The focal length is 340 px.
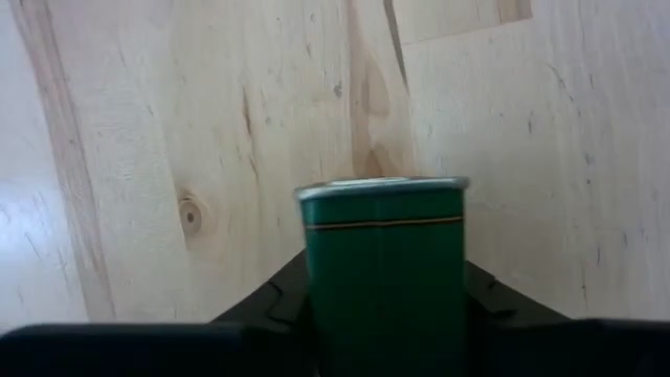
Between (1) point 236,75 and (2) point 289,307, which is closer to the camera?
(2) point 289,307

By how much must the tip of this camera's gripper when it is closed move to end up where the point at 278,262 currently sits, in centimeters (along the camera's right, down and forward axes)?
(-3.1, 0.7, 1.3)

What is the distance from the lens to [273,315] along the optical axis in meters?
0.060

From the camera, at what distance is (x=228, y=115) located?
0.121m

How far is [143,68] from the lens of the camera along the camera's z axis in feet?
0.402

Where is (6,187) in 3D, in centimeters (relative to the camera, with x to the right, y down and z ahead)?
(-12.6, -0.1, 12.8)

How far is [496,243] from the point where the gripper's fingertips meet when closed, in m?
0.045

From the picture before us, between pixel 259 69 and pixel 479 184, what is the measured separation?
0.087 meters

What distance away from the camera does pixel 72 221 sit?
0.416 ft

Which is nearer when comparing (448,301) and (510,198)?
(448,301)

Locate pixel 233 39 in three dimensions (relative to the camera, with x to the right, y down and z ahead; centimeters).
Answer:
(-3.7, -5.4, 12.0)

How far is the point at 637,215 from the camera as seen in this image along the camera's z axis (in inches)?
4.40

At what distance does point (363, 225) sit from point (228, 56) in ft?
0.296

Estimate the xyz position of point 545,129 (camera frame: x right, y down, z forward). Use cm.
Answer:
(7.0, -2.1, 11.4)

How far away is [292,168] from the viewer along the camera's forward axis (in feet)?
0.396

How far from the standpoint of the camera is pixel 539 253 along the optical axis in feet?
0.379

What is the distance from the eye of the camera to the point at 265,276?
0.404ft

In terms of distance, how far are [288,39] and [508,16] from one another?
0.247 feet

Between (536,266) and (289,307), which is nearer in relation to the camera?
(289,307)

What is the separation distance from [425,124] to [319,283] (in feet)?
0.243

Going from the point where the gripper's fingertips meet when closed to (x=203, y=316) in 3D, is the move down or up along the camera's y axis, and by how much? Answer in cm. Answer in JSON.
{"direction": "down", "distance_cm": 2.8}

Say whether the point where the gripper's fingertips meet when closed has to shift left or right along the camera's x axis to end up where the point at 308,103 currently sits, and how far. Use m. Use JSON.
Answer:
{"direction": "left", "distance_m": 0.021}

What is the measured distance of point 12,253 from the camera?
0.129m

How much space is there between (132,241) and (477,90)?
136 millimetres

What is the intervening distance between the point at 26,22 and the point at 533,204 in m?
0.194
